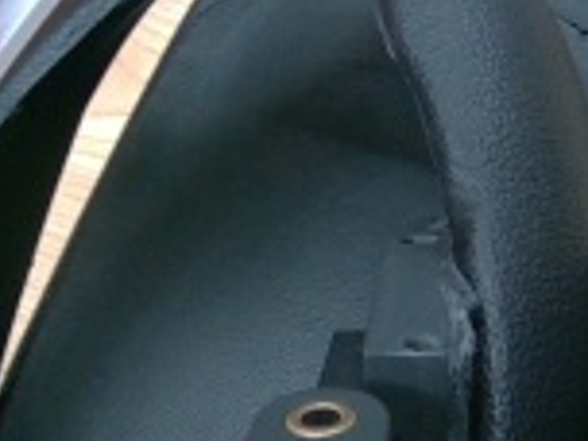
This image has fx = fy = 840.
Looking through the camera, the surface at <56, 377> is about 0.16 m away.
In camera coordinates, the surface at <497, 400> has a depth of 0.08 m.
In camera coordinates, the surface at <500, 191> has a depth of 0.08 m.
